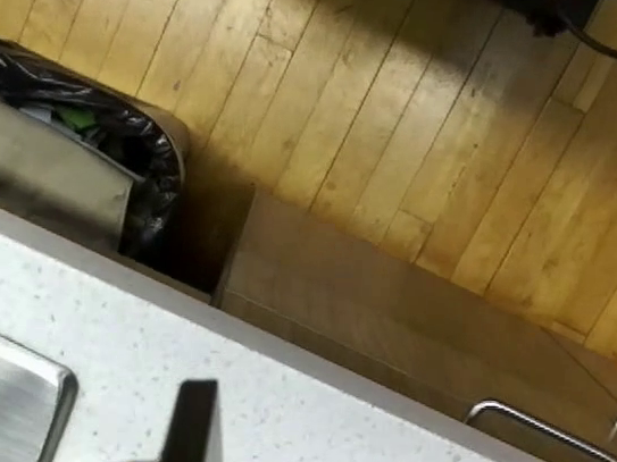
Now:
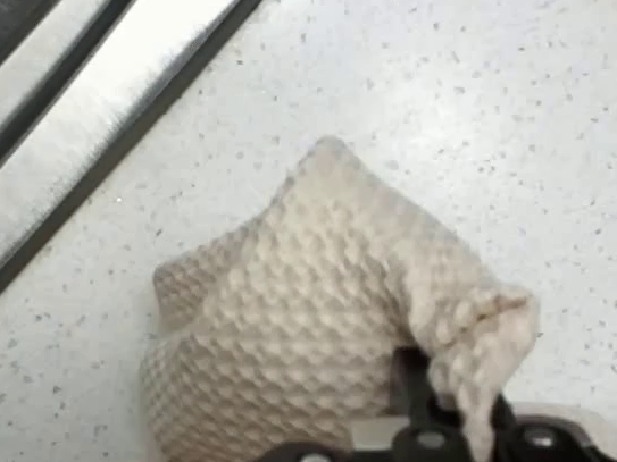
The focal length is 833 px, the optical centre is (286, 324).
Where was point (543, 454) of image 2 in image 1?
on the gripper
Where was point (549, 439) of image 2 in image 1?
on the gripper
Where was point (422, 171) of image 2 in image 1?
out of view
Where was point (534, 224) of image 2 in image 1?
out of view
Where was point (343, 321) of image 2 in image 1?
out of view
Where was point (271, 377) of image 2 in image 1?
out of view
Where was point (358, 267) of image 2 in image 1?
out of view
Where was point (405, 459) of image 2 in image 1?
on the gripper
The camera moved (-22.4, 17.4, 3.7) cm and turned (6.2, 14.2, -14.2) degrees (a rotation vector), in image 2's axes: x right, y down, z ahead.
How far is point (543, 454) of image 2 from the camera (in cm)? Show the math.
Match in image 1: it moves with the camera, so can't triangulate
Estimated depth ~ 12.4 cm
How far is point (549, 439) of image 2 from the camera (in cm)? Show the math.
Match in image 1: it moves with the camera, so can't triangulate
Estimated depth ~ 12.7 cm
